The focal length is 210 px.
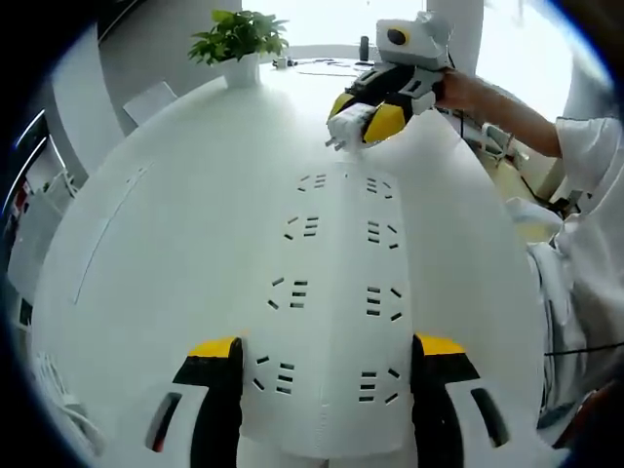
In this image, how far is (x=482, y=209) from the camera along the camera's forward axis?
0.602 ft

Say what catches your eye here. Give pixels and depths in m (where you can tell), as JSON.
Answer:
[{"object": "white desk", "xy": [175, 224], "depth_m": 0.182}, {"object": "charger", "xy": [343, 125], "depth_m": 0.170}, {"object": "long white power strip", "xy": [336, 292], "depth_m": 0.111}, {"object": "potted plant", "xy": [239, 34]}]

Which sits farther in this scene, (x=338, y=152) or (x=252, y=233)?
(x=338, y=152)

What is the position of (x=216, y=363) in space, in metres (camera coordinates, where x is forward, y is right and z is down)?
(0.072, -0.046, 0.053)

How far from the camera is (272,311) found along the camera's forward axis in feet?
0.357

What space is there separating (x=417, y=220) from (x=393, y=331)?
113 mm

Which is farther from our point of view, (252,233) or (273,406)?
(252,233)

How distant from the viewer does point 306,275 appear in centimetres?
11.9

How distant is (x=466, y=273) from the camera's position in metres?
0.143

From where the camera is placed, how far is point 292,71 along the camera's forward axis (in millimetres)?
646

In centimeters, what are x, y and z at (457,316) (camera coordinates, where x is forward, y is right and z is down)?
(12.4, 10.4, 5.5)

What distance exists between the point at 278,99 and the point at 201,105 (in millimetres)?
310

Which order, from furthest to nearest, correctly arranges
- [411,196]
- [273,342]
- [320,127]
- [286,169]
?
1. [320,127]
2. [286,169]
3. [411,196]
4. [273,342]

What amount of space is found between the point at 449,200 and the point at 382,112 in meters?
0.116

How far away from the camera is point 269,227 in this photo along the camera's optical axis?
0.570 ft

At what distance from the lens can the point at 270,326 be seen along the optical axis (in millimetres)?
104

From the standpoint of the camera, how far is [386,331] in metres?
0.100

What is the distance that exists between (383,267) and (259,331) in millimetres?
81
